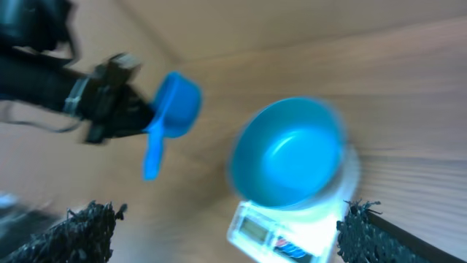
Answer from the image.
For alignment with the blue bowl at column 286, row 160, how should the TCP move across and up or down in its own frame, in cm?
Move 8.8 cm right and 13.5 cm down.
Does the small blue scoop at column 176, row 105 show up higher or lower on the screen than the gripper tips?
The small blue scoop at column 176, row 105 is higher in the frame.
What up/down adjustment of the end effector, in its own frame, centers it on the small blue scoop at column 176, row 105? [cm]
It's 2.4 cm down.
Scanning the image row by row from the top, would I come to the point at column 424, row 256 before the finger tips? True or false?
False.
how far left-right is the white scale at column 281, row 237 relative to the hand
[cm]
Something like 7.1 cm right.
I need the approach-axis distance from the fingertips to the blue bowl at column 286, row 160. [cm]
26.2 cm more.
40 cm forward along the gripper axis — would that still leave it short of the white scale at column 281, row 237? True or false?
false
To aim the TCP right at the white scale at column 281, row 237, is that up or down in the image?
Down, in its own frame.
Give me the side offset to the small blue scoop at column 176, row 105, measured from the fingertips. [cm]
About 7.1 cm left.
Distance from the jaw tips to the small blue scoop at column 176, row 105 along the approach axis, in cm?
That'd be 21.1 cm.
